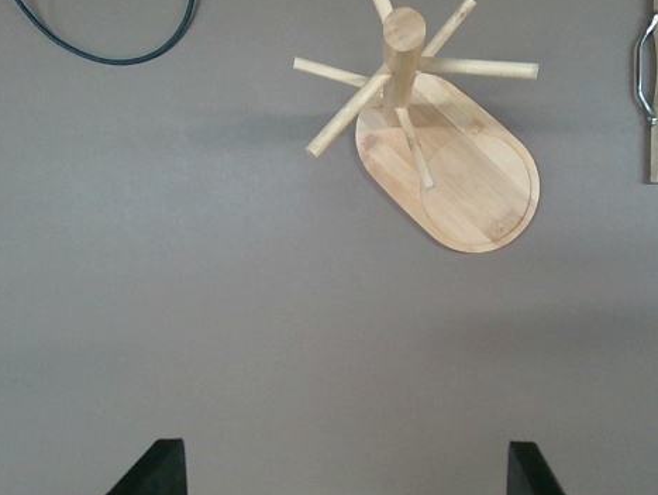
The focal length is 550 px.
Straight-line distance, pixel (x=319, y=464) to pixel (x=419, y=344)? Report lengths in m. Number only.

0.182

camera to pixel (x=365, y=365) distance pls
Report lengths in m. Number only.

0.614

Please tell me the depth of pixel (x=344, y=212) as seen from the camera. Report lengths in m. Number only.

0.606

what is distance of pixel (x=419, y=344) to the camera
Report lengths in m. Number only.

0.607

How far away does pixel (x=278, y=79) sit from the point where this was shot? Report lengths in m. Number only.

0.603

